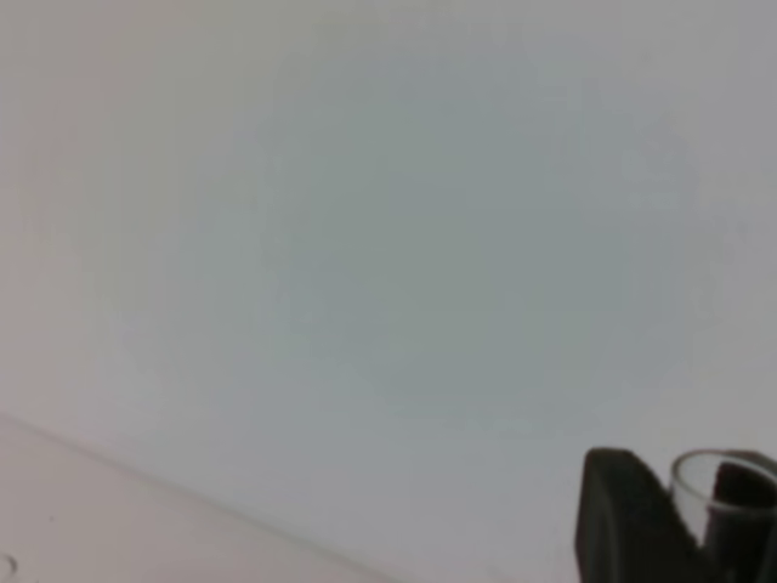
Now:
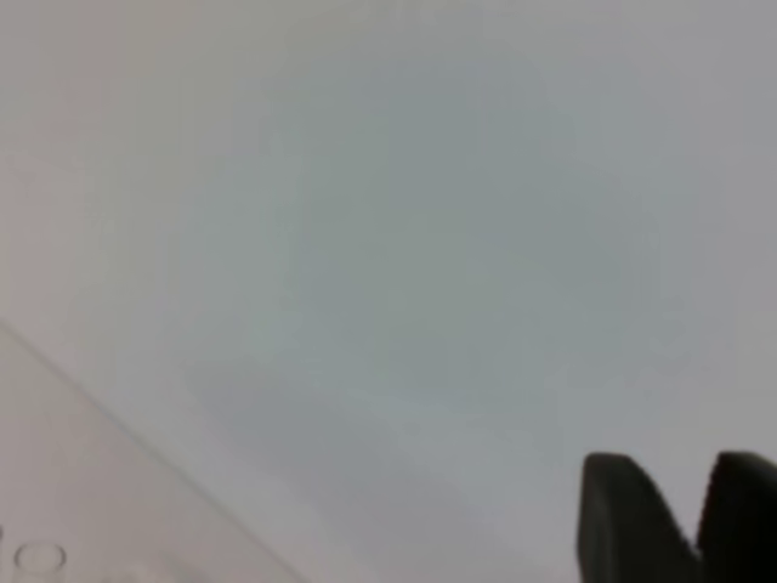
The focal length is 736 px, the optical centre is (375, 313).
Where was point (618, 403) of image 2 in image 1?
[706, 205]
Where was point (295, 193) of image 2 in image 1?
[239, 112]
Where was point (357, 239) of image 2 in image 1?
[325, 136]
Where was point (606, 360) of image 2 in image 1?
[673, 154]
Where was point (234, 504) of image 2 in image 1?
[280, 517]
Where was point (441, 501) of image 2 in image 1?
[518, 421]
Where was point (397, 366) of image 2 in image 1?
[417, 273]
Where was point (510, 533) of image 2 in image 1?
[617, 430]
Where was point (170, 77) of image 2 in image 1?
[67, 40]
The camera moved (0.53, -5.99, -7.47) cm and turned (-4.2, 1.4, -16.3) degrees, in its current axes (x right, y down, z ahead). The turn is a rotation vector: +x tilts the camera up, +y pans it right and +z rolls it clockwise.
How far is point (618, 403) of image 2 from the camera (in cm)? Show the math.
Match in image 1: (706, 205)
Lens distortion: small
Without the rotation = (706, 205) rotated by (4.2, -1.4, 16.3) degrees = (712, 247)
Parallax in y = 247 - 403 = -156 px
Pixels from centre = 247 - 313 = -66 px
Depth = (focal length * move down - pixels from centre * move ahead) / parallax = (736 * (-5.99) - (-66) * (-7.47)) / (-156) = (-4408.64 - 493.02) / (-156) = -4901.66 / (-156) = 31.4 cm
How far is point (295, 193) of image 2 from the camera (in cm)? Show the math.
Match in image 1: (239, 112)
Lens distortion: small
Without the rotation = (239, 112) rotated by (4.2, -1.4, 16.3) degrees = (289, 19)
Parallax in y = 19 - 193 = -174 px
Pixels from centre = 19 - 313 = -294 px
Depth = (focal length * move down - pixels from centre * move ahead) / parallax = (736 * (-5.99) - (-294) * (-7.47)) / (-174) = (-4408.64 - 2196.18) / (-174) = -6604.82 / (-174) = 38.0 cm
